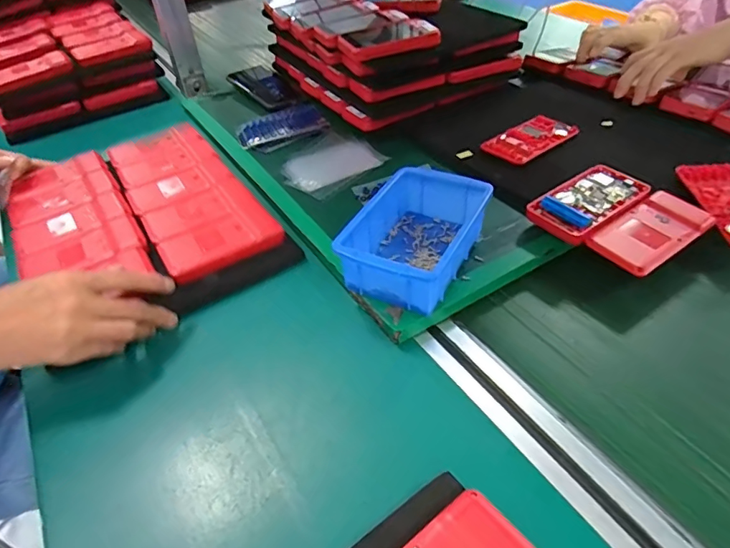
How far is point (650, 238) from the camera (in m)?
0.464
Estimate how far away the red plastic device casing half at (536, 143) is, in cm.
60.6
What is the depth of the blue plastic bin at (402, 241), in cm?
45.8
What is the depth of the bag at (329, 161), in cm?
61.6
